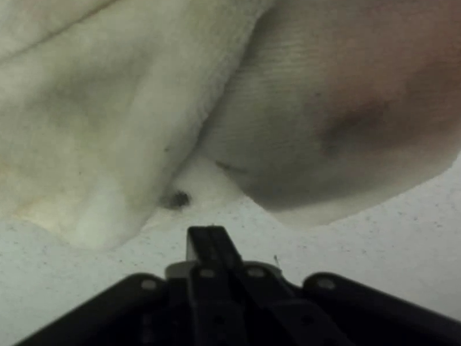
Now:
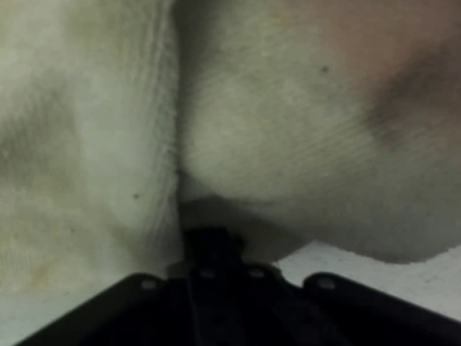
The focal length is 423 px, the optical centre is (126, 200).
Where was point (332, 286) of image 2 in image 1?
on the gripper
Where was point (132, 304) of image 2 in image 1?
on the gripper
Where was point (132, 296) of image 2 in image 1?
on the gripper
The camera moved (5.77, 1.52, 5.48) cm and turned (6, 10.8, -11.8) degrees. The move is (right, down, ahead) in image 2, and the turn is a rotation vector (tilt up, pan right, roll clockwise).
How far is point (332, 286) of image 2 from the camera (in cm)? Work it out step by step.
Match in image 1: it moves with the camera, so can't triangulate
Depth ≈ 11.8 cm
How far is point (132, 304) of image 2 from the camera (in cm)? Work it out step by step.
Match in image 1: it moves with the camera, so can't triangulate
Depth ≈ 11.1 cm
